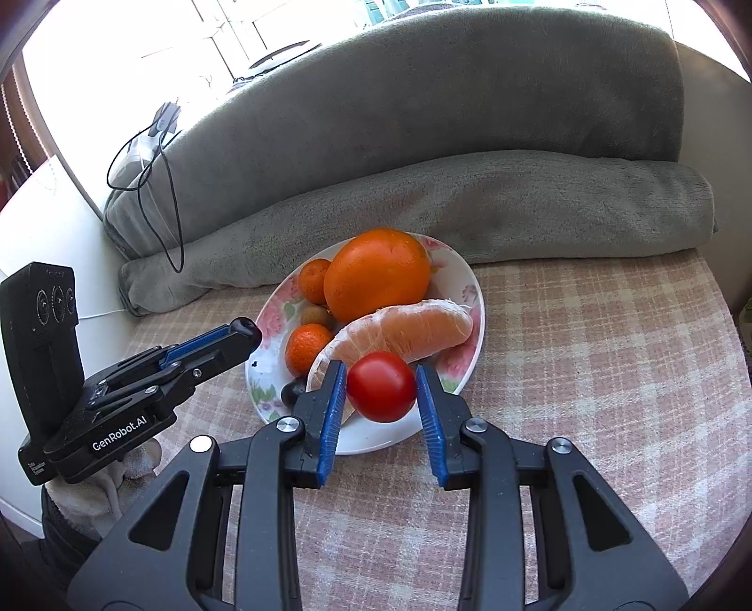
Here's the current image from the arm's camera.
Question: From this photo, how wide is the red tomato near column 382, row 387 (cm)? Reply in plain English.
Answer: From the image, the width of the red tomato near column 382, row 387 is estimated at 3.1 centimetres.

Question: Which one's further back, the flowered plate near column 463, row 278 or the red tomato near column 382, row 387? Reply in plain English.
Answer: Ranking the flowered plate near column 463, row 278 and the red tomato near column 382, row 387 by depth, the farther comes out as the flowered plate.

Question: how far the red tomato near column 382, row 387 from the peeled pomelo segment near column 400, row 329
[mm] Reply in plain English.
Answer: Measured in 3D, the distance from the red tomato near column 382, row 387 to the peeled pomelo segment near column 400, row 329 is 44 millimetres.

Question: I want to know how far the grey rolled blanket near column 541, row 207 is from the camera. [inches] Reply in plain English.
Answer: The camera sees the grey rolled blanket near column 541, row 207 at a depth of 7.1 inches.

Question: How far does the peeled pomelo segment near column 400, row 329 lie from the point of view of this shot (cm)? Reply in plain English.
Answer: The peeled pomelo segment near column 400, row 329 sits 15.4 centimetres from the camera.

